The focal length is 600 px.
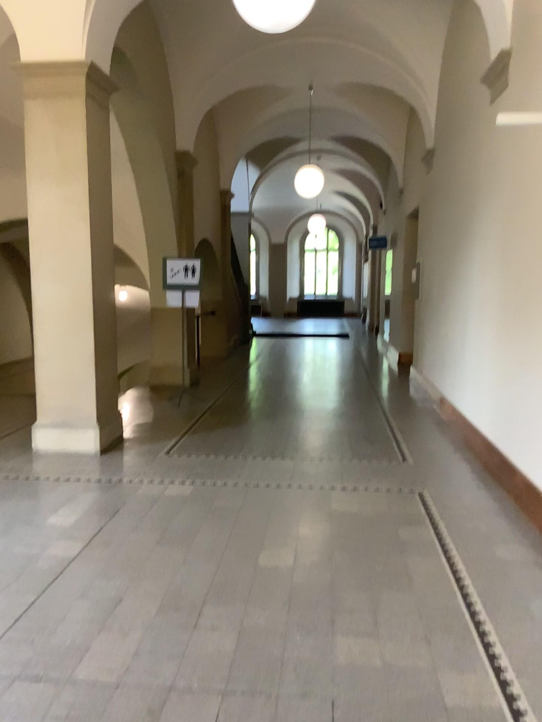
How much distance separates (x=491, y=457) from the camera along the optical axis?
4.63m

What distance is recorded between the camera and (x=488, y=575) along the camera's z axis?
10.8 feet

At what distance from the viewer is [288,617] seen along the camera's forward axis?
2830mm

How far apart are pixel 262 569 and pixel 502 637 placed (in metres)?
1.25

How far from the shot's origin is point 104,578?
320 cm

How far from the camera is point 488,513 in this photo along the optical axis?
415cm

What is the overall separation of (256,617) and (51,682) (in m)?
0.93

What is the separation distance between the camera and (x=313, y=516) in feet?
13.5

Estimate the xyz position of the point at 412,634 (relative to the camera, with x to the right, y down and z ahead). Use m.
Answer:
(0.64, 1.27, 2.70)

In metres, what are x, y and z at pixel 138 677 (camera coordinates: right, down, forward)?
(-0.52, 1.28, 2.38)

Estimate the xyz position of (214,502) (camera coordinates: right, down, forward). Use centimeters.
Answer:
(-40, 109, 438)

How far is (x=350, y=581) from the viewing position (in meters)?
3.20

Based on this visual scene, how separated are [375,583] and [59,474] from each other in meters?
2.87

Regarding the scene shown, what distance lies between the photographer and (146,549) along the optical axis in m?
3.55

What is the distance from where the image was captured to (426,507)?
429 centimetres
